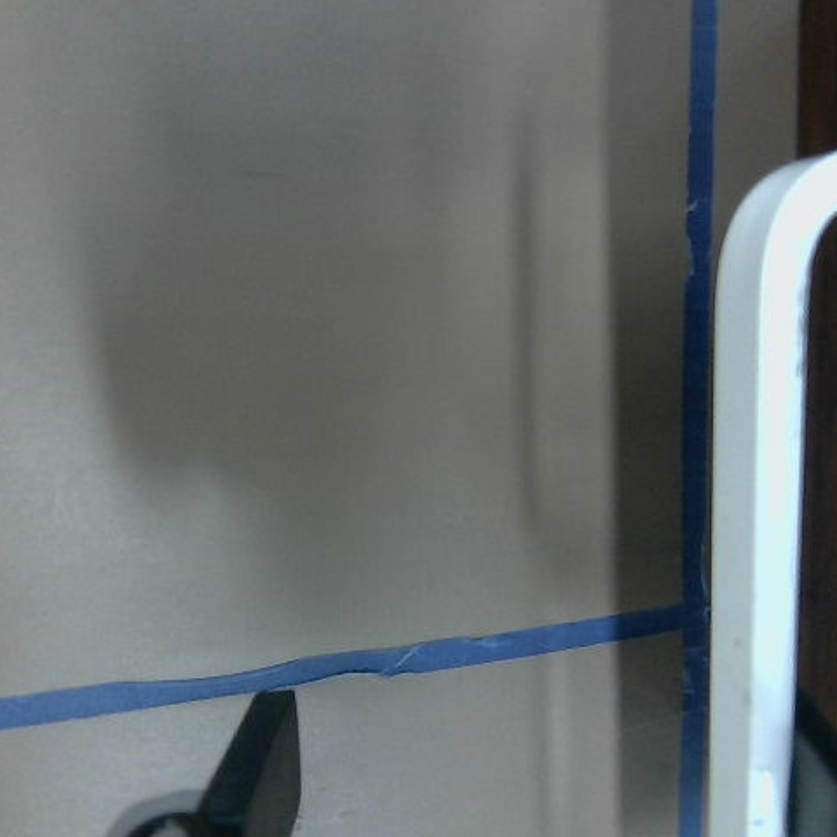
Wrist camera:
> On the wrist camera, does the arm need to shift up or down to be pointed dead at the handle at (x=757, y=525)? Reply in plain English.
In the wrist camera image, pointing straight at the handle at (x=757, y=525) requires the gripper to move up.
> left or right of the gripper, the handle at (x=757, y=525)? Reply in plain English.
To center on the handle at (x=757, y=525), the arm must translate right.
